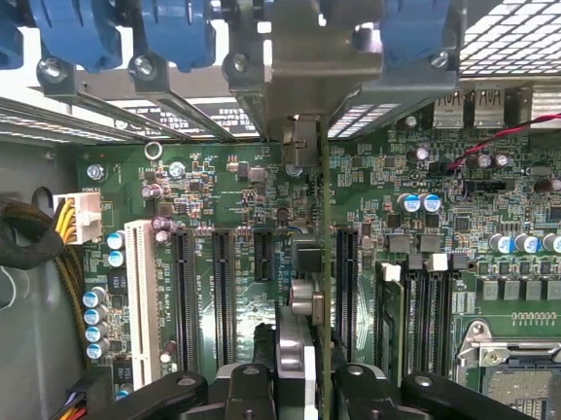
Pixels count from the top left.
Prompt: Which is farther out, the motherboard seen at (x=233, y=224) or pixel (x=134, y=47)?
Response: The motherboard seen at (x=233, y=224).

